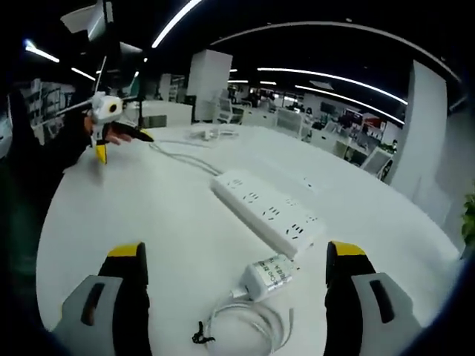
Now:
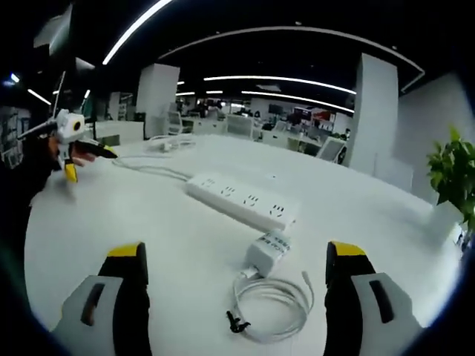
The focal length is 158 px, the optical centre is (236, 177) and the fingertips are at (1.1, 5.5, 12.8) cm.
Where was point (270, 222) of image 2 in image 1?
[283, 243]
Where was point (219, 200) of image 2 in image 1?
[240, 206]
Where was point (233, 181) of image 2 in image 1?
[261, 186]
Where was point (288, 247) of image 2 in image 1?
[285, 280]
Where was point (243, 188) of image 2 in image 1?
[267, 197]
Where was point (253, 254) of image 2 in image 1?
[247, 277]
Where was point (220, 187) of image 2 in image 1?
[244, 191]
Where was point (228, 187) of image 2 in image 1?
[253, 193]
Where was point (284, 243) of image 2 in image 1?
[283, 274]
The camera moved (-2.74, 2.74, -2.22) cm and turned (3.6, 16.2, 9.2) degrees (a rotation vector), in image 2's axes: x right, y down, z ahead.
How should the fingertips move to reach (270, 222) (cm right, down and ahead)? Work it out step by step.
Same point in image 1: (283, 243)
Lens distortion: too large to triangulate
Depth by eye ≈ 21.7 cm
Right of the camera ≈ 4.9 cm
Down from the camera ≈ 6.6 cm
From the fingertips = (right, down, depth) - fingertips = (4.9, 6.6, 21.7) - (1.1, 5.5, 12.8) = (3.8, 1.1, 8.9) cm
Between the fingers? no
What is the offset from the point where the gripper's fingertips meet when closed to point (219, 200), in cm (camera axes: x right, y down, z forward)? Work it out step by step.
Same point in image 1: (240, 206)
Lens distortion: small
Without the rotation = (240, 206) rotated by (-3.6, -16.2, -9.2) degrees = (200, 220)
Parallax in y = 220 - 200 = 20 px
Pixels from centre = 220 - 177 = 43 px
Depth = (focal length * move down - pixels from centre * move ahead) / parallax = (158 * 2.74 - 43 * (-2.22)) / 20 = (432.92 - (-95.46)) / 20 = 528.38 / 20 = 26.4 cm
Right of the camera ≈ -3.0 cm
Down from the camera ≈ 3.9 cm
From the fingertips = (right, down, depth) - fingertips = (-3.0, 3.9, 26.4) - (1.1, 5.5, 12.8) = (-4.1, -1.6, 13.6) cm
Between the fingers? no
